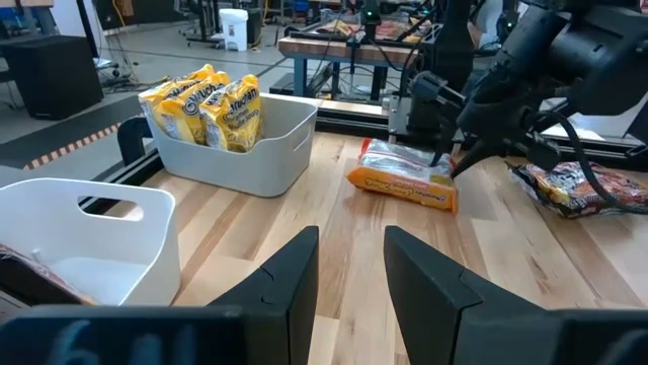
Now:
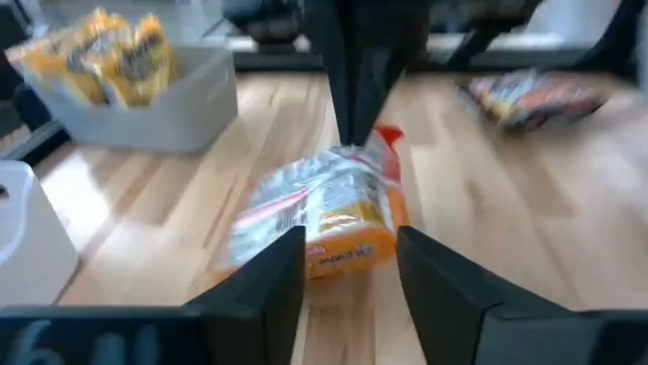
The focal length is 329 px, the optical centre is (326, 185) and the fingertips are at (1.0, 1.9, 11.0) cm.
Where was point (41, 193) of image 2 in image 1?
[174, 219]
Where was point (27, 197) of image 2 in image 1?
[169, 221]
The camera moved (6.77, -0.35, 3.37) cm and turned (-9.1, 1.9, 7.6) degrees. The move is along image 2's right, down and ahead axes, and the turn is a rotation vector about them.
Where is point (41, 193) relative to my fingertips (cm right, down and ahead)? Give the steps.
In image 1: (174, 219)
Lens distortion: small
Without the rotation = (174, 219) rotated by (9.1, -1.9, -7.6) degrees = (164, 188)
Parallax in x = 164 - 41 = 123 px
Pixels from centre = 164 - 326 = -162 px
Depth = (focal length × move right - pixels from centre × move ahead) / parallax = (329 × 6.77 - (-162) × 3.37) / 123 = (2227.33 - (-545.94)) / 123 = 2773.27 / 123 = 22.5 cm
Right of the camera ≈ -19.8 cm
Down from the camera ≈ 0.5 cm
From the fingertips = (right, down, depth) - fingertips = (-19.8, 0.5, 22.5) - (1.0, 1.9, 11.0) = (-20.8, -1.4, 11.5) cm
Between the fingers? no
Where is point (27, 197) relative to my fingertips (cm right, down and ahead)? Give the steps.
In image 1: (169, 221)
Lens distortion: small
Without the rotation = (169, 221) rotated by (9.1, -1.9, -7.6) degrees = (160, 190)
Parallax in x = 160 - 27 = 133 px
Pixels from centre = 160 - 326 = -166 px
Depth = (focal length × move right - pixels from centre × move ahead) / parallax = (329 × 6.77 - (-166) × 3.37) / 133 = (2227.33 - (-559.42)) / 133 = 2786.75 / 133 = 21.0 cm
Right of the camera ≈ -19.3 cm
Down from the camera ≈ 0.8 cm
From the fingertips = (right, down, depth) - fingertips = (-19.3, 0.8, 21.0) - (1.0, 1.9, 11.0) = (-20.3, -1.1, 10.0) cm
Between the fingers? no
